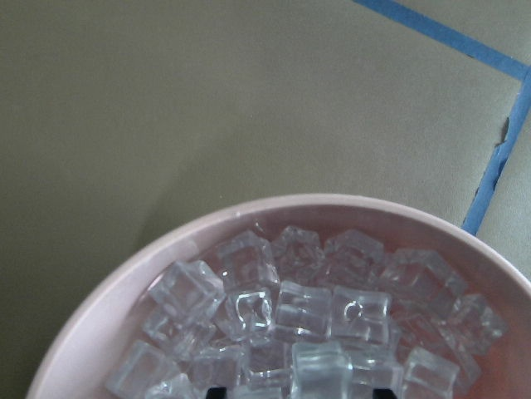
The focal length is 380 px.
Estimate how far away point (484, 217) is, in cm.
23.1
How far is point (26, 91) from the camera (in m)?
0.215
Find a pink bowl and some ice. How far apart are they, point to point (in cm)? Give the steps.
Pink bowl: pixel (89, 345), depth ≈ 14.2 cm
Ice: pixel (303, 307), depth ≈ 17.4 cm
Gap in the image plane ≈ 8.3 cm
Depth gap = 17.4 − 14.2 = 3.2 cm
Total distance = √(gap in the image plane² + depth gap²) = √(8.3² + 3.2²) = 8.9 cm
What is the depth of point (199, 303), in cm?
17.1
